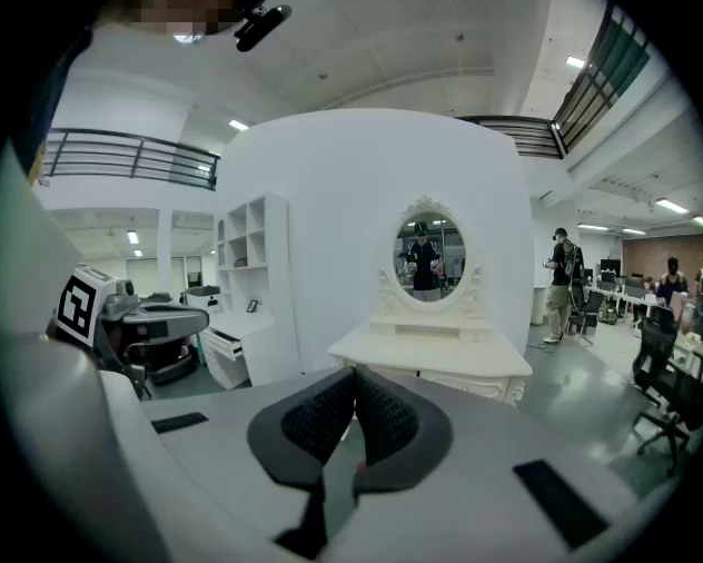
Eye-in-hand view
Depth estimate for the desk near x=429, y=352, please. 0.768 m, roughly.
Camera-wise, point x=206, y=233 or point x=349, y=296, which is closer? Point x=349, y=296, it seems.
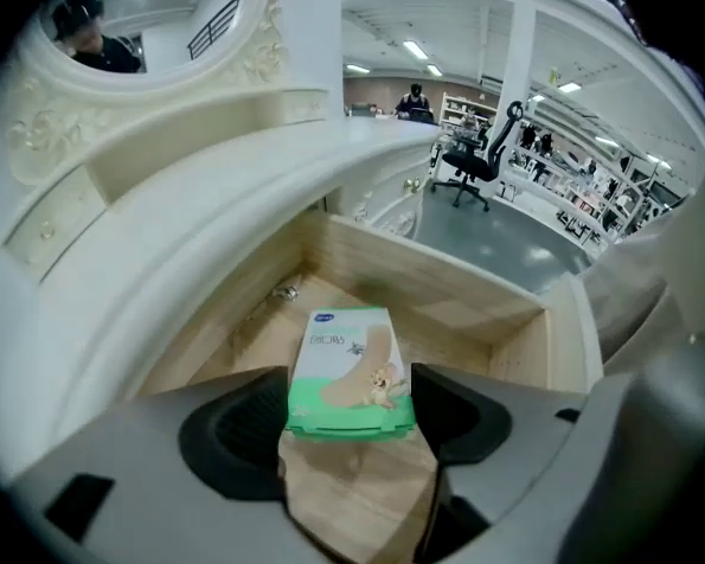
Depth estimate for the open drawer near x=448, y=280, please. 0.162 m, roughly.
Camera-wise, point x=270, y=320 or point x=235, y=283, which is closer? Point x=235, y=283, it seems.
